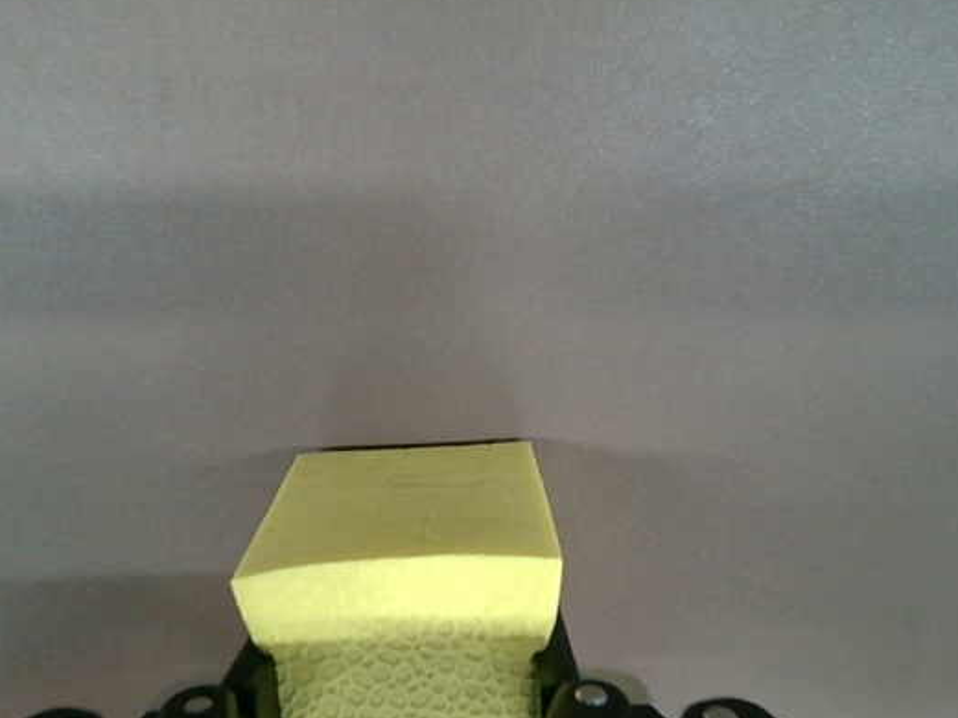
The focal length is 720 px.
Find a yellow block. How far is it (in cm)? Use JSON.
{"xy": [395, 582], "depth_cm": 12.4}
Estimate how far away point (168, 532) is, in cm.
19.6
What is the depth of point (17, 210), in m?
0.17
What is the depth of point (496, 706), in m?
0.13
